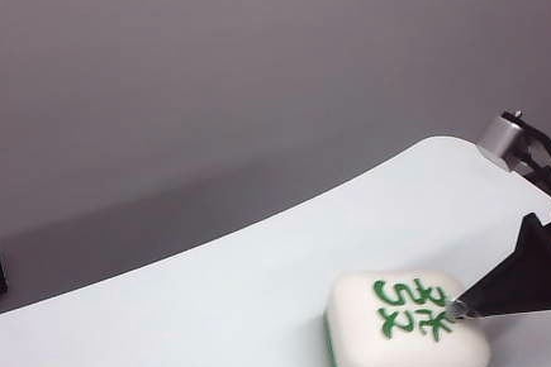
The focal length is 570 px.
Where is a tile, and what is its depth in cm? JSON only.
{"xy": [403, 337], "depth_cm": 37.2}
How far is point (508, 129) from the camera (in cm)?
36.1
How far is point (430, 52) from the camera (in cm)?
105.6
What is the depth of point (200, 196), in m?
0.975
